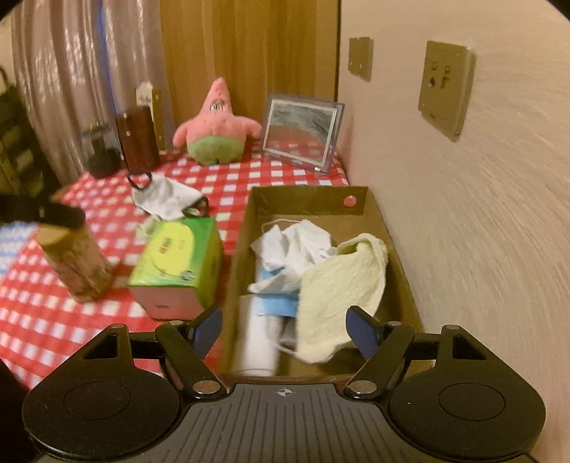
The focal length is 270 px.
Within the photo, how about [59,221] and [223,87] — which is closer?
[59,221]

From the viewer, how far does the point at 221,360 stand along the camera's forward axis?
0.24m

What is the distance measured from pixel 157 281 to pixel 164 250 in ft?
0.17

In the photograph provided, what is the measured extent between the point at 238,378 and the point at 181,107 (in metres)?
0.77

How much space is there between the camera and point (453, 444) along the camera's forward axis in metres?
0.04

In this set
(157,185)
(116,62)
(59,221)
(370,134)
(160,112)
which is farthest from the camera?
(116,62)

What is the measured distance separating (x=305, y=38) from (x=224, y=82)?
10.28 inches

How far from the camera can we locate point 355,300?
0.26 m

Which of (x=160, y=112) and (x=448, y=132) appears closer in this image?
(x=448, y=132)

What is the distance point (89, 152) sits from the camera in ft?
2.10

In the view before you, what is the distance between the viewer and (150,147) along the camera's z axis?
662mm

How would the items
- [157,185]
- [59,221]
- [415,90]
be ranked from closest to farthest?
[59,221], [415,90], [157,185]

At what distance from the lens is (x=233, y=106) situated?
2.330 feet

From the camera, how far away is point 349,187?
1.523ft

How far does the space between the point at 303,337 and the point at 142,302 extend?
0.21 m

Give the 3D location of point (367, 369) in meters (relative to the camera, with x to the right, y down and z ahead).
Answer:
(0.024, 0.036, 0.069)

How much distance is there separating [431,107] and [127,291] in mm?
490

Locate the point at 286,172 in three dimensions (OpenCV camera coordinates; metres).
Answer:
(0.006, -0.179, 0.637)

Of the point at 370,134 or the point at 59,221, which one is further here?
the point at 370,134

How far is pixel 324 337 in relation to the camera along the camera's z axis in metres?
0.24

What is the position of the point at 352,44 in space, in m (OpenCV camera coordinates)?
(0.152, -0.450, 0.457)

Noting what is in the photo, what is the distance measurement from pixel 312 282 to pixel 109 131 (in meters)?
0.78

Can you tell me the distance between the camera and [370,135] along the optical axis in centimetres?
44.5
